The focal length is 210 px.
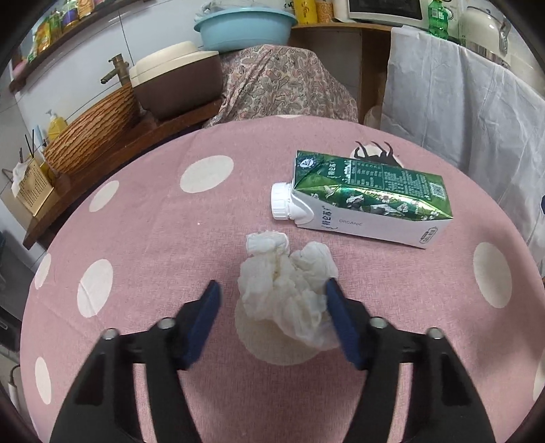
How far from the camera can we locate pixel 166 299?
0.143m

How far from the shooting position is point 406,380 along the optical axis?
0.086 m

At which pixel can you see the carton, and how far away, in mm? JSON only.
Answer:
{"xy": [371, 194], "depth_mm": 120}

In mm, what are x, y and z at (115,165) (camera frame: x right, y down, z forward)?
(-396, -157, 394)

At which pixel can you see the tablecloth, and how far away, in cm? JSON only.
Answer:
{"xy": [153, 238], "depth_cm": 18.4}

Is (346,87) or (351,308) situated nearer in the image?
(351,308)

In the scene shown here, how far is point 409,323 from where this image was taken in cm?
10.9

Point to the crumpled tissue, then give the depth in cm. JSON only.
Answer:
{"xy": [285, 289], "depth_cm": 10.6}

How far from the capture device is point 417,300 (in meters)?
0.118

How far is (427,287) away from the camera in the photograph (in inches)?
4.79

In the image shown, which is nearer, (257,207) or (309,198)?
(309,198)

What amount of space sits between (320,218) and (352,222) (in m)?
0.023

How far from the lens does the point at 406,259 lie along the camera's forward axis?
0.455 feet

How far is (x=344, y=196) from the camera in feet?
0.407

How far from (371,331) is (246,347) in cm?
8.3

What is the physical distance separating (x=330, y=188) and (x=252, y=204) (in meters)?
0.087

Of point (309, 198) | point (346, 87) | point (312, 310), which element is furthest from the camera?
point (346, 87)

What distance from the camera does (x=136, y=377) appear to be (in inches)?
4.04

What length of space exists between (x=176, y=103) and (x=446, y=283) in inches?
22.58

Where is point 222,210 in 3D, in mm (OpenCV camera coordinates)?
(-49, -17, 194)
